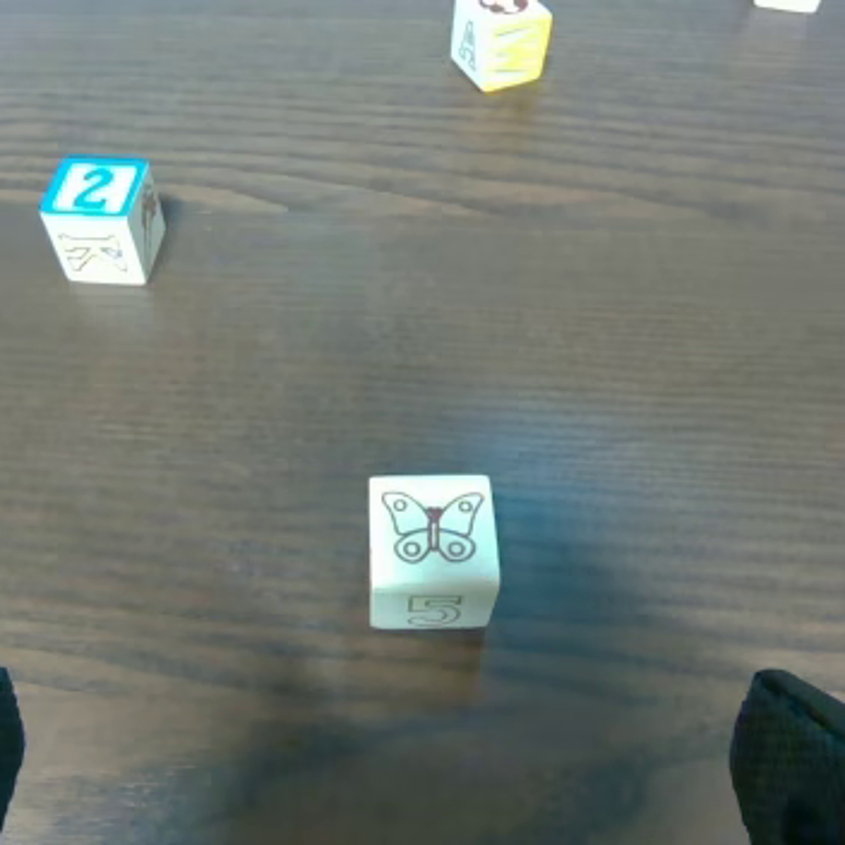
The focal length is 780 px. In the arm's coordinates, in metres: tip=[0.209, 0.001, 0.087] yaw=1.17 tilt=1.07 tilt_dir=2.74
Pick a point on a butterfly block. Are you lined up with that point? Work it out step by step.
Butterfly block: pixel (430, 550)
Spot straight below the gripper: (362, 834)
Error right in the image ≈ 0.015 m
Error up in the image ≈ 0.054 m
Image right, in the arm's axes = (cos(yaw), sin(yaw)) = (cos(1.17), sin(1.17)) = (0.390, 0.921)
Image up, in the arm's axes = (-sin(yaw), cos(yaw)) = (-0.921, 0.390)
Move = error right × image right + error up × image up = 0.015 × (0.390, 0.921) + 0.054 × (-0.921, 0.390) = (-0.044, 0.035) m
Target = tip + move = (0.209, 0.001) + (-0.044, 0.035) = (0.165, 0.036) m
Length of the move = √((-0.044)² + 0.035²) = 0.056 m
Lined up (within 0.02 m)? 0.056 ≥ 0.02, so no
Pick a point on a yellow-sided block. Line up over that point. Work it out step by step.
Yellow-sided block: pixel (502, 37)
Spot straight below the gripper: (362, 834)
Error right in the image ≈ 0.055 m
Error up in the image ≈ 0.290 m
Image right, in the arm's axes = (cos(yaw), sin(yaw)) = (cos(1.17), sin(1.17)) = (0.390, 0.921)
Image up, in the arm's axes = (-sin(yaw), cos(yaw)) = (-0.921, 0.390)
Move = error right × image right + error up × image up = 0.055 × (0.390, 0.921) + 0.290 × (-0.921, 0.390) = (-0.246, 0.164) m
Target = tip + move = (0.209, 0.001) + (-0.246, 0.164) = (-0.037, 0.165) m
Length of the move = √((-0.246)² + 0.164²) = 0.296 m
Lined up before the move (within 0.02 m)? 0.296 ≥ 0.02, so no
